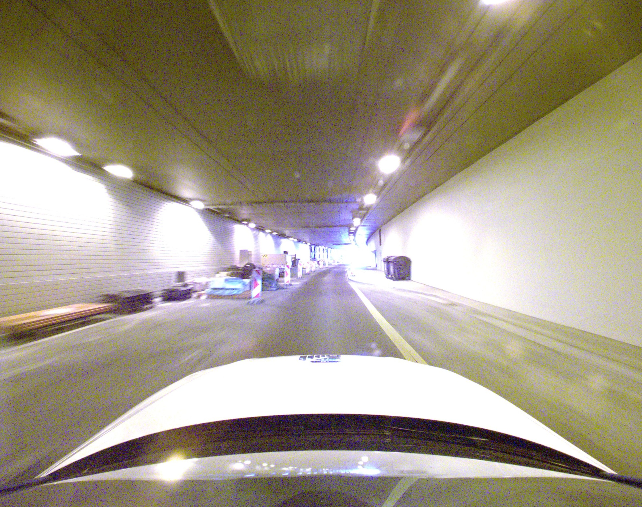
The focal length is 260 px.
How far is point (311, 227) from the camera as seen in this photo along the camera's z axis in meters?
24.0

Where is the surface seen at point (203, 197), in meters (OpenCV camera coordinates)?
(-5.53, -2.61, 12.02)

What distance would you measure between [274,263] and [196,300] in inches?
451

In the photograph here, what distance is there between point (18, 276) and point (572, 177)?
1188 cm

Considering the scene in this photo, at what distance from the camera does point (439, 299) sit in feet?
30.7

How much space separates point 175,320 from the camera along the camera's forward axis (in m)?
6.42

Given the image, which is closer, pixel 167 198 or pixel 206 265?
pixel 167 198

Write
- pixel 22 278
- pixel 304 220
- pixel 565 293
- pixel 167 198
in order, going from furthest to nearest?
pixel 304 220 → pixel 167 198 → pixel 22 278 → pixel 565 293

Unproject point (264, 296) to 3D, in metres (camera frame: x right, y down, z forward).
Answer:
(-2.33, 1.72, 10.45)

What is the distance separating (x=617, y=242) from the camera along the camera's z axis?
4276 millimetres

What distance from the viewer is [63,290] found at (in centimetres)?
665

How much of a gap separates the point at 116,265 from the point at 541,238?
1201cm

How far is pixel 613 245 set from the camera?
171 inches

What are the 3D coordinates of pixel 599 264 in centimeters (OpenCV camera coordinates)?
(482, 19, 457)

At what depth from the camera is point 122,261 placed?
869 centimetres

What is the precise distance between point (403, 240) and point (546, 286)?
11.3 metres

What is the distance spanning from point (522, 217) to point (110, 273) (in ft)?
39.1

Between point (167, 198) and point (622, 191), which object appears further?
point (167, 198)

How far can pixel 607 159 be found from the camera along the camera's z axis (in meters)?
4.39

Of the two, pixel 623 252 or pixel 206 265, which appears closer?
pixel 623 252

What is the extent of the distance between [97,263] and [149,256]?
2296 mm

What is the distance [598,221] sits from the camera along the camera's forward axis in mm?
4560

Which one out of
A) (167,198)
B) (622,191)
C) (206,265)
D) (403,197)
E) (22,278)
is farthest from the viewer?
(206,265)
